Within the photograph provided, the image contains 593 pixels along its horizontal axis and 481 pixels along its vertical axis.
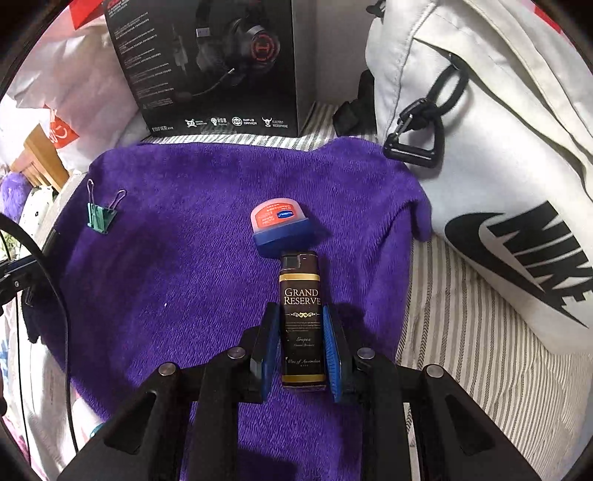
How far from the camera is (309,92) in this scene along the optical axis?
204 millimetres

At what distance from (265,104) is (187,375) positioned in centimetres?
21.8

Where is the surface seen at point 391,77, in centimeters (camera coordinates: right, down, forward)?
(5.1, -10.0, 9.5)

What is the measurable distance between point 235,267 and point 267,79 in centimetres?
16.3

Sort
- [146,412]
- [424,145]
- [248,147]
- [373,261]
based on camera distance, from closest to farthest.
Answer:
[146,412], [424,145], [373,261], [248,147]

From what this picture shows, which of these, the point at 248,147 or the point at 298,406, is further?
the point at 248,147

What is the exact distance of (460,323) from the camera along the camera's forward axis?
12.4 cm

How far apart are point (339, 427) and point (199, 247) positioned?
0.147 meters

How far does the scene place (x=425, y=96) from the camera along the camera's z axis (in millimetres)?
80

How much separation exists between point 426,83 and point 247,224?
0.143 metres

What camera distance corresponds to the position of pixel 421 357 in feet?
0.384

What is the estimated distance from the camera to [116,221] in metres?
0.169

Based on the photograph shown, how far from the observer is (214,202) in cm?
16.7

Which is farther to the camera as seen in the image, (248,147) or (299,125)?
(299,125)

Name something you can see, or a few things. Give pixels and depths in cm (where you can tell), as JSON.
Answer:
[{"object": "pink lid", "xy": [280, 226], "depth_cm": 13.2}, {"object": "binder clip", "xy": [101, 215]}]

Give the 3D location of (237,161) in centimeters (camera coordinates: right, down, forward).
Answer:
(-4.8, -6.7, 15.6)

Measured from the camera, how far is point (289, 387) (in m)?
0.104

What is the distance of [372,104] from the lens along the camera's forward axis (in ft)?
0.638
